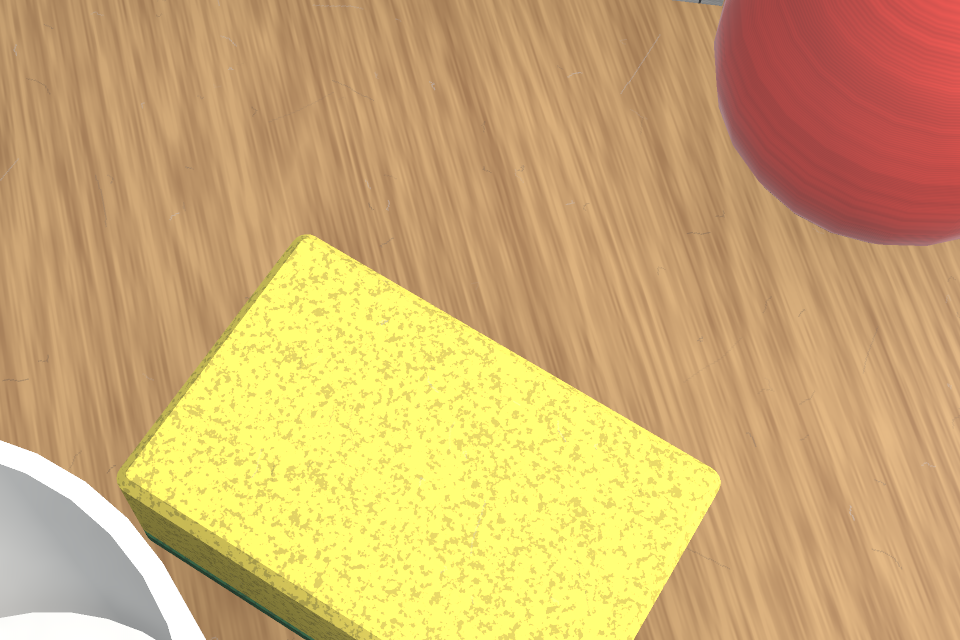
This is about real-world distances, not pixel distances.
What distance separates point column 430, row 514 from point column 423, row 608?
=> 1.7 cm.
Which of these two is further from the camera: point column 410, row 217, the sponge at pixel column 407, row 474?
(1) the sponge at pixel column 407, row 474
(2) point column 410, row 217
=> 2
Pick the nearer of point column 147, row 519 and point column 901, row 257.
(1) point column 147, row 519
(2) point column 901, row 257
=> 1
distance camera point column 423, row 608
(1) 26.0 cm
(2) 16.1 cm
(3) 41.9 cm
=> 1
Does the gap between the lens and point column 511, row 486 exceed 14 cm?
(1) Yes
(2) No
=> 1
